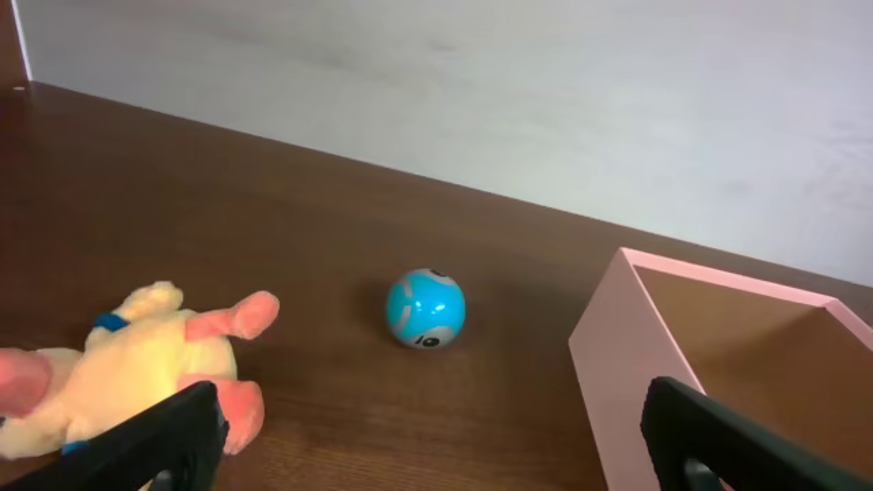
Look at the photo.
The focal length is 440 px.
Left/right direction to push the yellow plush toy to the blue ball: right.
In image terms, the vertical direction the blue ball must move to reach the yellow plush toy is down.
